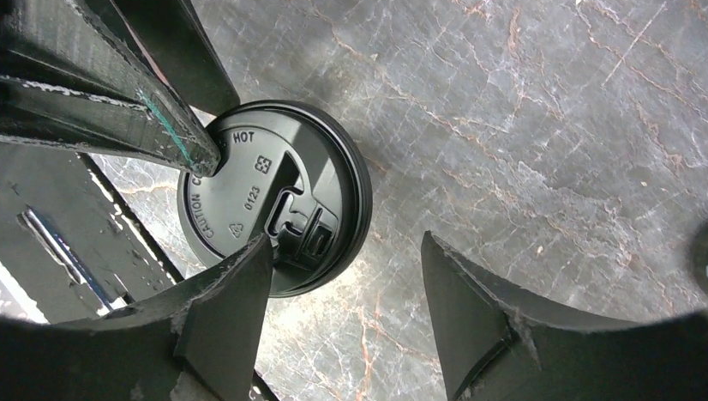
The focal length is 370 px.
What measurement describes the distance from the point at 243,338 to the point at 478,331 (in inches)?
2.58

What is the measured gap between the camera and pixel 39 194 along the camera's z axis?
0.940ft

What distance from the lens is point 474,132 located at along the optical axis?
243mm

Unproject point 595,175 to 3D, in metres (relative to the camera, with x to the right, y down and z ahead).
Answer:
(0.155, -0.016, 0.237)

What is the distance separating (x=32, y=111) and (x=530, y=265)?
0.274 meters

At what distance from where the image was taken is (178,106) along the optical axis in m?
0.139

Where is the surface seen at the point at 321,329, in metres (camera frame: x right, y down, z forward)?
(-0.024, 0.096, 0.276)

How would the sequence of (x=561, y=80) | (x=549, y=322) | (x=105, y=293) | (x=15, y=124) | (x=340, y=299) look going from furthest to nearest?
1. (x=105, y=293)
2. (x=340, y=299)
3. (x=561, y=80)
4. (x=15, y=124)
5. (x=549, y=322)

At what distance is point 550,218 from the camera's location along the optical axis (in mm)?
244

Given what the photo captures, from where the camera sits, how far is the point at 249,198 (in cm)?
15.8

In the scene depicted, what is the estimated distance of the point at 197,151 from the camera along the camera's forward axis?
0.151 m

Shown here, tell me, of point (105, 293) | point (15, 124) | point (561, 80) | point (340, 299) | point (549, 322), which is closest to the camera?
point (549, 322)

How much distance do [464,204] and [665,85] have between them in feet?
0.455

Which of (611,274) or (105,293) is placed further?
(105,293)

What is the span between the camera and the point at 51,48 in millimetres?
117

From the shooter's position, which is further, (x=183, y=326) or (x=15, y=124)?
(x=15, y=124)

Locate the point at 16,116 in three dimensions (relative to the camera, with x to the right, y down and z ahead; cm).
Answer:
(-11.7, -2.9, 12.6)

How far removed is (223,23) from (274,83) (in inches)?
2.14

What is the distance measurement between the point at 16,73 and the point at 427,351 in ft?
0.875

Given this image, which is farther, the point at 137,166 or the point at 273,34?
the point at 137,166

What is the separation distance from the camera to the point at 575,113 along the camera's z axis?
234 millimetres

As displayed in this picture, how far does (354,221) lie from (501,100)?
5.76 inches

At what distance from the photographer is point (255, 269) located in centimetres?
12.0
